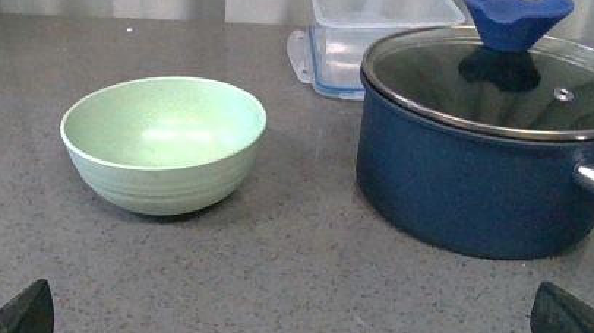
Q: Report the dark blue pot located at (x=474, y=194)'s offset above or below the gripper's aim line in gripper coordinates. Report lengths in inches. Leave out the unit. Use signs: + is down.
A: 4.2
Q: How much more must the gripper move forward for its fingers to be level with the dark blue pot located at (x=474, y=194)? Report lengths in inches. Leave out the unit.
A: 7.7
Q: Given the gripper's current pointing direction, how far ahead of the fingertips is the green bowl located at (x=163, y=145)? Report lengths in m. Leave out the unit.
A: 0.310
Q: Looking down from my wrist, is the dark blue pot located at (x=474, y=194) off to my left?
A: No.
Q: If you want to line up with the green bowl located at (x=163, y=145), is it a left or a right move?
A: left
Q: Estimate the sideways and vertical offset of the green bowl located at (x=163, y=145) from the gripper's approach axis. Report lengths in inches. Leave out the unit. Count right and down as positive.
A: -2.4, 5.3
